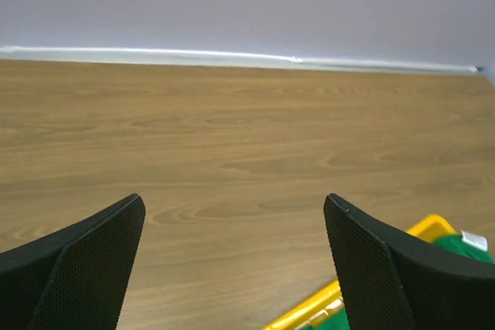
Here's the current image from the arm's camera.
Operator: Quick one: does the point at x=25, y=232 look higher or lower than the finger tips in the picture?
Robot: lower
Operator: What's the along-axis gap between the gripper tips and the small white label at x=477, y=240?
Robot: 110 mm
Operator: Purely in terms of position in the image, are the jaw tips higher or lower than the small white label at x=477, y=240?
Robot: higher
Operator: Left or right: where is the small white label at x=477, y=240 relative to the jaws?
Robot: right
